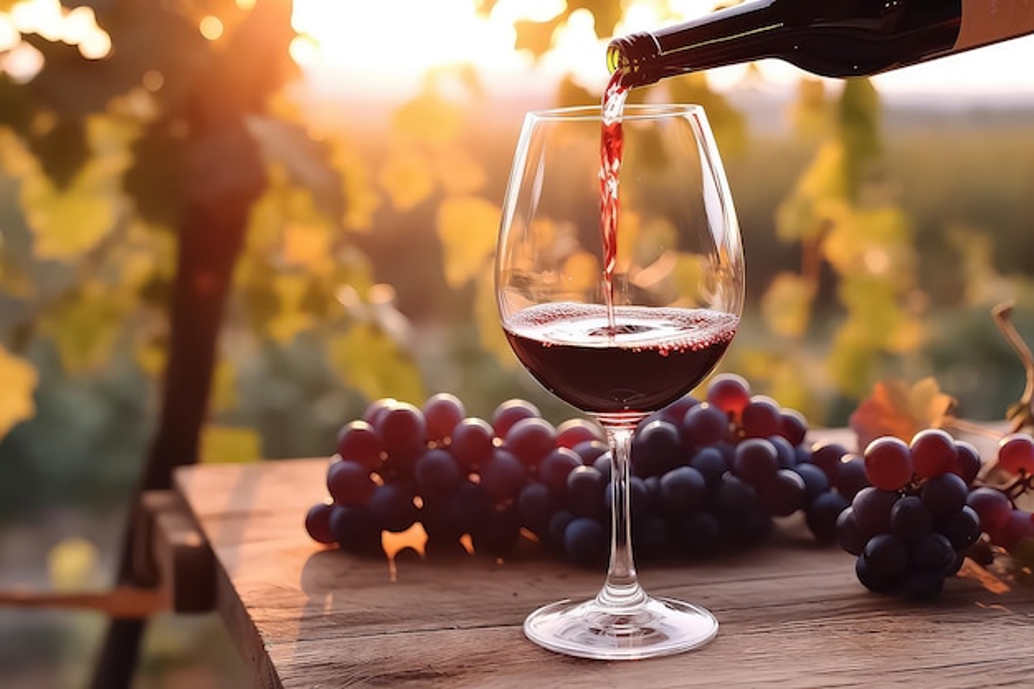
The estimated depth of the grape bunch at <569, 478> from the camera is 927 mm.
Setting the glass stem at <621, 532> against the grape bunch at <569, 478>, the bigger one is the grape bunch.
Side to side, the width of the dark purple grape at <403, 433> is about 22 mm.
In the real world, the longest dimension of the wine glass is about 211 mm.
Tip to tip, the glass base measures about 74 mm.
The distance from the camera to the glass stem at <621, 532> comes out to 835 mm.
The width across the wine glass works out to 92 mm.
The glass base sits 814 mm from the camera.
